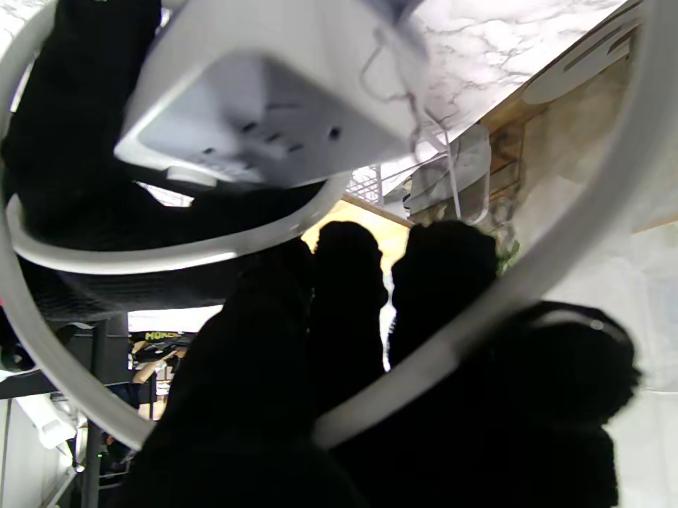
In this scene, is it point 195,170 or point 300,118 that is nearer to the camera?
point 300,118

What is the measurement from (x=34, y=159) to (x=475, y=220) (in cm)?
83.6

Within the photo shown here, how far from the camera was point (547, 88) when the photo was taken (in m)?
0.748

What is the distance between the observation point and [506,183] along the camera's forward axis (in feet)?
2.582

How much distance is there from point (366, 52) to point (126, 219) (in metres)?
0.094

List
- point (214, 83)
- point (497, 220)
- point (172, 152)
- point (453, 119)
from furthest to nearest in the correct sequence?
1. point (497, 220)
2. point (453, 119)
3. point (172, 152)
4. point (214, 83)

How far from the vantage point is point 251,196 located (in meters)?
0.125

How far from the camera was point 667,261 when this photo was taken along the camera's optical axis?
1.588ft

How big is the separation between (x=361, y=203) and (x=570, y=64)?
640 millimetres

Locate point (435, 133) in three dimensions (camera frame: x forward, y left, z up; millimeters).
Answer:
(548, -135, 168)

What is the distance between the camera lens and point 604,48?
66.2cm

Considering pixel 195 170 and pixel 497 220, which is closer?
pixel 195 170

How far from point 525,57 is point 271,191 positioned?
42.2cm

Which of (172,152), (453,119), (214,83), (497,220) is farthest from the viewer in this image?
(497,220)

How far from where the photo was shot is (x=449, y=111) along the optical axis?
50.7 centimetres

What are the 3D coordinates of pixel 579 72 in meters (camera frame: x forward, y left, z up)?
(0.692, -0.428, 0.323)

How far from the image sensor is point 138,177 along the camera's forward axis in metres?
0.121

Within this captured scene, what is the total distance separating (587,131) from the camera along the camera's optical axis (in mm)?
641

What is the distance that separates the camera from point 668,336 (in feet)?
1.521

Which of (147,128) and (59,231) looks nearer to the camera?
(147,128)

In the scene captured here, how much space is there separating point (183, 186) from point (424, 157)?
1.739 ft

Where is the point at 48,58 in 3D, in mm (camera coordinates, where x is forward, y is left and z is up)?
(97, 72, 49)

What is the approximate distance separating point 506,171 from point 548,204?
0.147 meters
